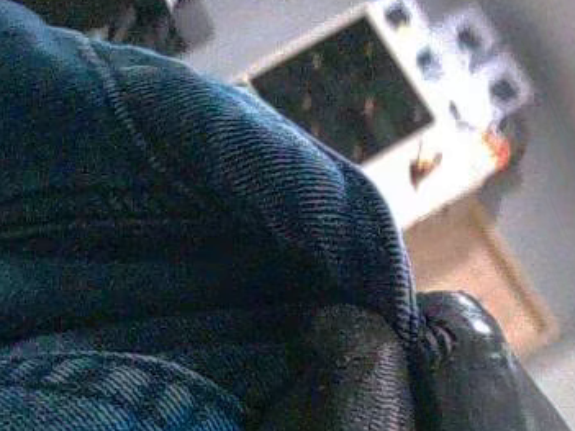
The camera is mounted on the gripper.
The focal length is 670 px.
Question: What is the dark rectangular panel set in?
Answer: A white surface or frame.

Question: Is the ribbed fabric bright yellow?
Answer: No, it's dark blue.

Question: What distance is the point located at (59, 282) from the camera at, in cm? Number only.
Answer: 10.1

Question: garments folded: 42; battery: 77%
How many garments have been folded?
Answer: 42 garments have been folded.

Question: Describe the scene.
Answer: Dark blue ribbed fabric with folds and seams fills much of the close foreground. Behind it, tilted and blurry, are a white object with a dark rectangular panel, a small orange-red spot and a tan panel against a grey background. A shiny dark object sits at the lower right.

